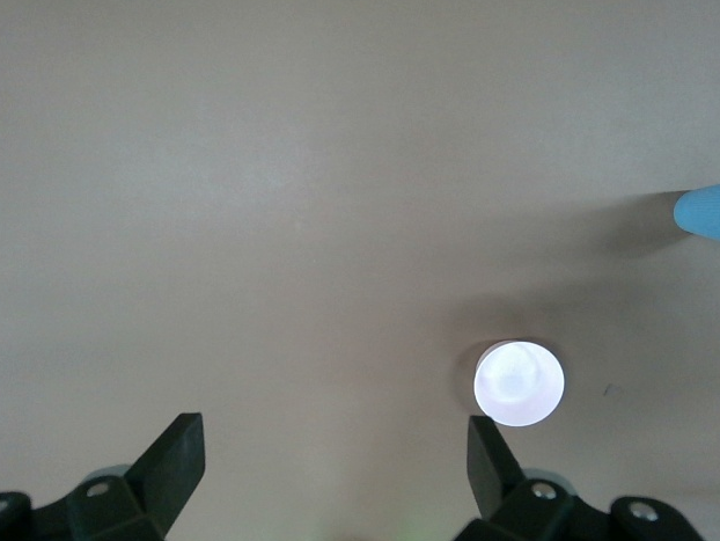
the spot at pixel column 669, row 250 depth (from camera) - 59.7 centimetres
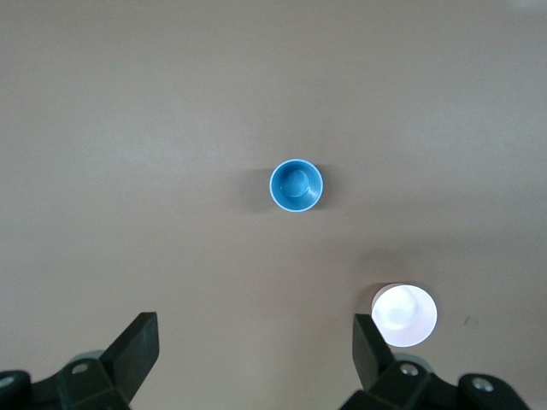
the spot at pixel column 107, row 146 depth (from camera) - 62.1 centimetres
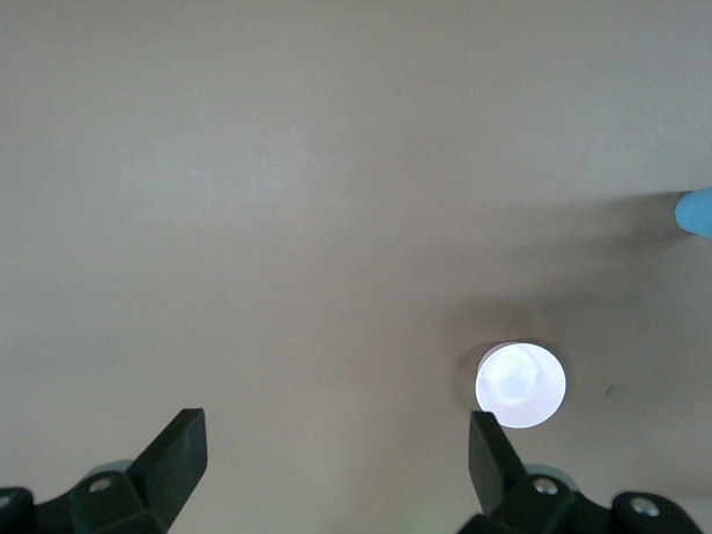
the spot at pixel column 455, row 273 depth (from camera) - 61.3 centimetres
